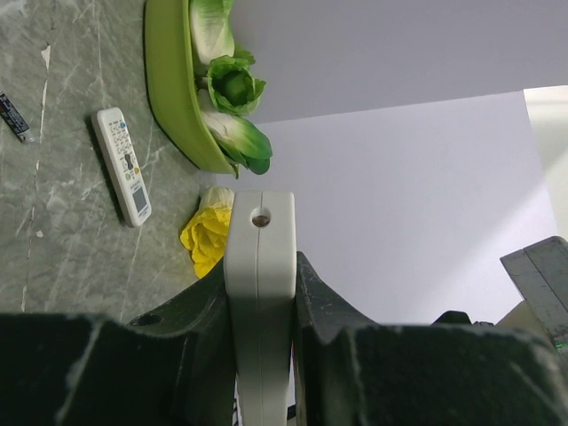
(1) Could you figure out which of the vegetable at x=241, y=141 and the remote control is farther away? Answer in a sentence.
Solution: Comparing the remote control and the vegetable at x=241, y=141, the more distant object is the vegetable.
(2) How long is the remote control in reality? Answer in a sentence.
Solution: The longest measurement of the remote control is around 5.1 inches.
